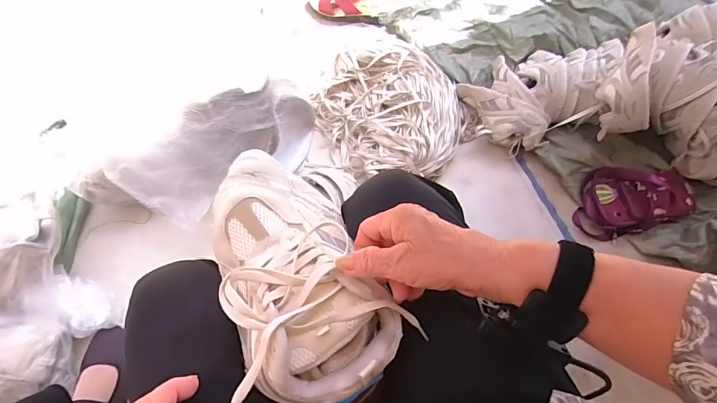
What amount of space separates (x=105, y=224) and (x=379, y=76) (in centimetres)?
67.6

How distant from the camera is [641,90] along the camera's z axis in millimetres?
740

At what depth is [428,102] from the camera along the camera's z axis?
86.5cm

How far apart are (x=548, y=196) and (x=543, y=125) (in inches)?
6.52

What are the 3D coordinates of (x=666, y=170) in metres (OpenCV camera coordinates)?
(0.693, -0.070, 0.888)

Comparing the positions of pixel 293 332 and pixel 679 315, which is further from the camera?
pixel 293 332

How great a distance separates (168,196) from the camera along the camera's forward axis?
67.0 centimetres

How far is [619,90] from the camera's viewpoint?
77.5 centimetres

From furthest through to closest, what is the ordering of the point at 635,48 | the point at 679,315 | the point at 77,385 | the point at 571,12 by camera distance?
the point at 571,12 → the point at 635,48 → the point at 77,385 → the point at 679,315

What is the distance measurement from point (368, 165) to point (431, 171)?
137mm

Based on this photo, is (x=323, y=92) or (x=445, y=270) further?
(x=323, y=92)

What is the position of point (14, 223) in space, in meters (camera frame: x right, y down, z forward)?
(-0.580, 0.036, 0.665)

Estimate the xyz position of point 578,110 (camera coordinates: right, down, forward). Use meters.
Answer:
(0.491, -0.204, 0.879)

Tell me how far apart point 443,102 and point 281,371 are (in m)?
0.738

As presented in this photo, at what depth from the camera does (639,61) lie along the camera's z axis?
0.761 meters

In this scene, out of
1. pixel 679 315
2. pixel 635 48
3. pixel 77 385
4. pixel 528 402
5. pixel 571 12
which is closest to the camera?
pixel 679 315

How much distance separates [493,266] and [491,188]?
67.1 centimetres

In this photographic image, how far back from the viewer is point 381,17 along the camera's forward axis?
41.59 inches

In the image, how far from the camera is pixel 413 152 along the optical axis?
2.666 ft

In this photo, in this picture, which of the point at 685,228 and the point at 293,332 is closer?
the point at 293,332

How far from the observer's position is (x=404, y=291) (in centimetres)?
32.3

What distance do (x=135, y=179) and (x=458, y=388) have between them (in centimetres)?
57.6

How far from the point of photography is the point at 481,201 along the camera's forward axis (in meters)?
0.875
